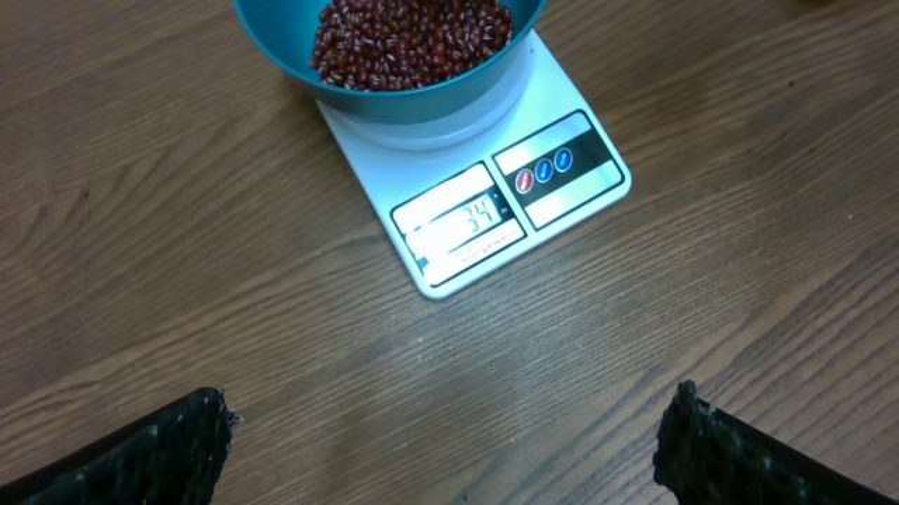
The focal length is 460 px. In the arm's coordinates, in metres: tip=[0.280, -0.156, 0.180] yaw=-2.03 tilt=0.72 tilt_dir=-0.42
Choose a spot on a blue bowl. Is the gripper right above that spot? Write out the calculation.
Blue bowl: pixel (278, 21)
Going straight down, the gripper lands at: (458, 392)
Gap right in the image ≈ -0.101 m
Gap up in the image ≈ 0.202 m
Image right, in the arm's axes = (cos(yaw), sin(yaw)) = (cos(-2.03), sin(-2.03)) = (-0.443, -0.896)
Image up, in the arm's axes = (-sin(yaw), cos(yaw)) = (0.896, -0.443)
Move = gap right × image right + gap up × image up = -0.101 × (-0.443, -0.896) + 0.202 × (0.896, -0.443) = (0.226, 0.001) m
Target = tip + move = (0.280, -0.156) + (0.226, 0.001) = (0.506, -0.155) m
Length of the move = √(0.226² + 0.001²) = 0.226 m
Lined up (within 0.02 m)? 0.226 ≥ 0.02, so no
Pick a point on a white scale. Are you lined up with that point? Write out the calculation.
White scale: pixel (482, 180)
Going straight down, the gripper lands at: (458, 392)
Gap right in the image ≈ 0.014 m
Gap up in the image ≈ 0.126 m
Image right, in the arm's axes = (cos(yaw), sin(yaw)) = (cos(-2.03), sin(-2.03)) = (-0.443, -0.896)
Image up, in the arm's axes = (-sin(yaw), cos(yaw)) = (0.896, -0.443)
Move = gap right × image right + gap up × image up = 0.014 × (-0.443, -0.896) + 0.126 × (0.896, -0.443) = (0.107, -0.068) m
Target = tip + move = (0.280, -0.156) + (0.107, -0.068) = (0.387, -0.224) m
Length of the move = √(0.107² + (-0.068)²) = 0.127 m
Lined up (within 0.02 m)? 0.127 ≥ 0.02, so no
